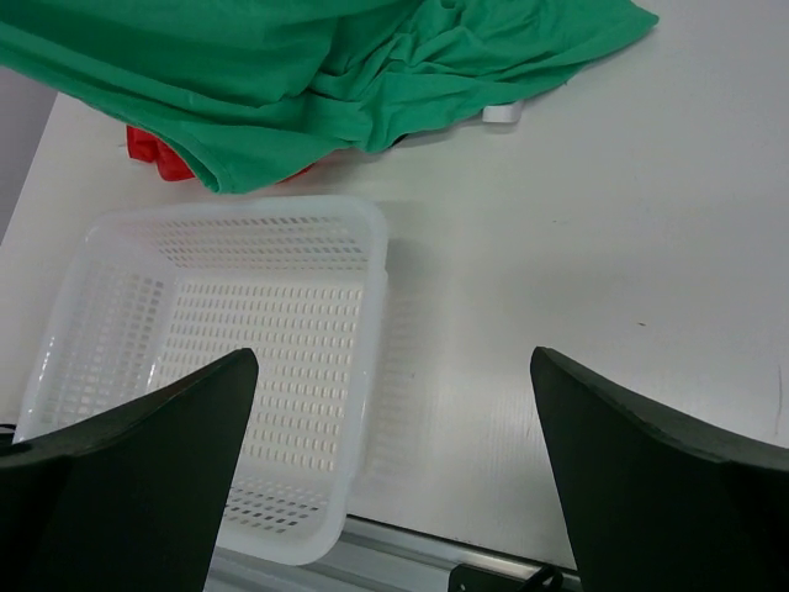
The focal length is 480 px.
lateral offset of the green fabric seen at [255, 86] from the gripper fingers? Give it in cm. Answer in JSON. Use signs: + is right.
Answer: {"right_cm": -10.9}
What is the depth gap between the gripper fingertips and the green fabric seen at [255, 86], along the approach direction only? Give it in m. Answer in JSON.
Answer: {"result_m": 0.289}
